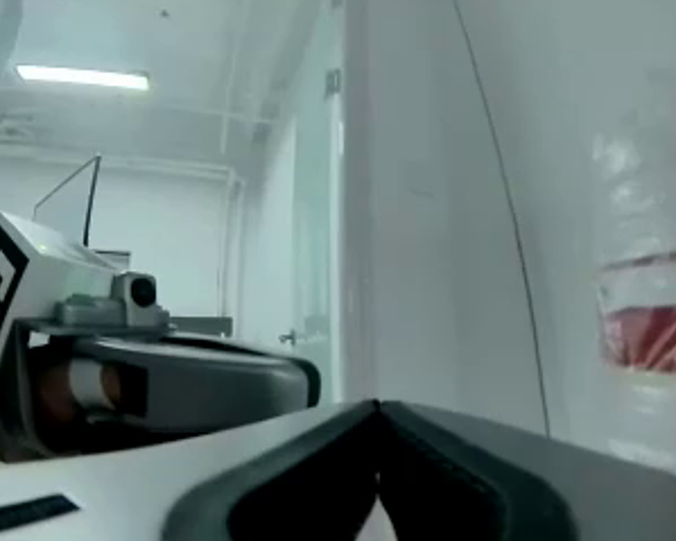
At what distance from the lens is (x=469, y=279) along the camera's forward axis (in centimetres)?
76.4

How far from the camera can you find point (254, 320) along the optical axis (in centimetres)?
374.8

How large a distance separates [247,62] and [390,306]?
9.874 feet

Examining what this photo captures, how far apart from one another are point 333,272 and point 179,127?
11.933ft

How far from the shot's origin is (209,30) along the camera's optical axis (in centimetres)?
247.6

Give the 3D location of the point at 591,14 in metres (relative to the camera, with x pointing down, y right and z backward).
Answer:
(-0.461, 0.457, -0.415)

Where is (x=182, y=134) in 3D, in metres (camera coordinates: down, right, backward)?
(-1.513, -1.835, -3.623)

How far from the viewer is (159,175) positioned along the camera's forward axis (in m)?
4.02

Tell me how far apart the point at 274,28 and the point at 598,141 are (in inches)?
119.55

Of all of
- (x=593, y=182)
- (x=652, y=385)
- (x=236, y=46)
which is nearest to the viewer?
(x=652, y=385)

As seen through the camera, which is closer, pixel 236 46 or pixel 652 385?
pixel 652 385

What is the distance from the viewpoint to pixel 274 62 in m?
2.83

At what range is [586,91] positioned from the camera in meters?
0.46

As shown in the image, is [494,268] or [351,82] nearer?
[494,268]

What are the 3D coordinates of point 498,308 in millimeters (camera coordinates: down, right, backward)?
(89, 340, -681)

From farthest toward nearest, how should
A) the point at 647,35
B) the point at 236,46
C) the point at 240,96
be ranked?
the point at 240,96 > the point at 236,46 > the point at 647,35

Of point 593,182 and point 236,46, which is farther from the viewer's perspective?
point 236,46

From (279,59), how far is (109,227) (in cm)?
285.2

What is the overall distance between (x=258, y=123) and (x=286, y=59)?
85.2 cm

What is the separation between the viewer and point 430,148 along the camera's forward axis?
0.85 metres

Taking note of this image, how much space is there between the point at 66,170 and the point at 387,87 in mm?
4461

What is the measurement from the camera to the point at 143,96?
119.31 inches

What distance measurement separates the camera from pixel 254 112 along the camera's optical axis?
135.62 inches
